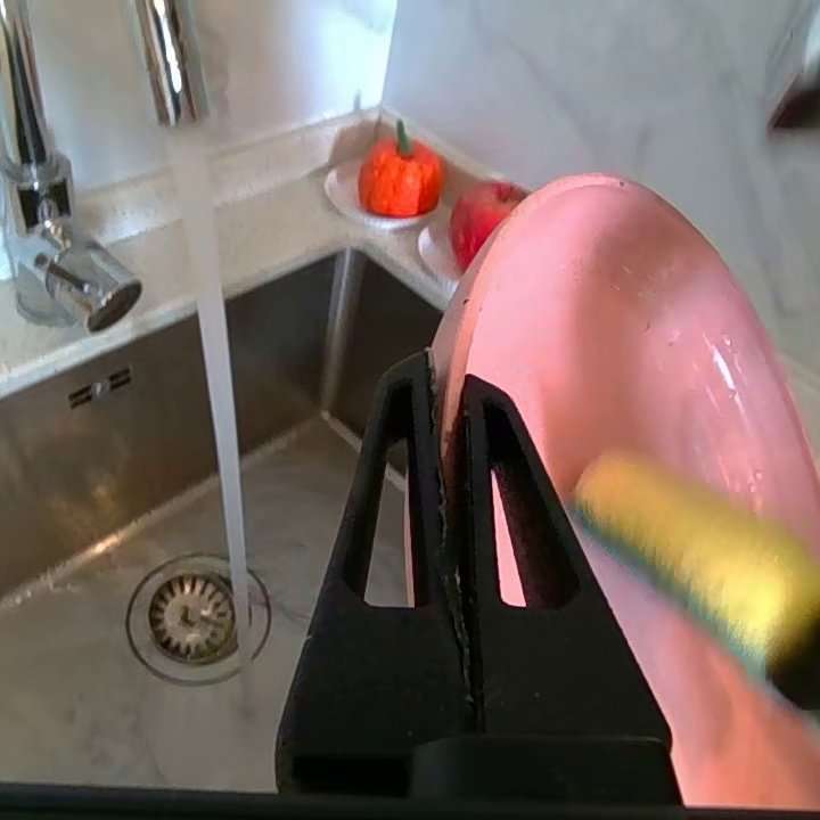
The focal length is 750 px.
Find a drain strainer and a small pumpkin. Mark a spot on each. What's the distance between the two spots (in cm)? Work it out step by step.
Drain strainer: pixel (185, 630), depth ~ 65.1 cm
Small pumpkin: pixel (402, 172), depth ~ 64.4 cm
Gap across the image ~ 44.2 cm
Depth gap = 65.1 - 64.4 = 0.7 cm
Straight-line distance = sqrt(gap across the image**2 + depth gap**2) = sqrt(44.2**2 + 0.7**2) = 44.2 cm
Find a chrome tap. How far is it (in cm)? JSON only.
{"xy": [78, 286], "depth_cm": 44.4}
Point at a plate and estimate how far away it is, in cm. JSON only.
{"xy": [342, 183], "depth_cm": 69.8}
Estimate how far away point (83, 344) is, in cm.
52.7
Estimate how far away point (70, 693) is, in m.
0.601
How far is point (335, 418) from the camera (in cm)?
81.2
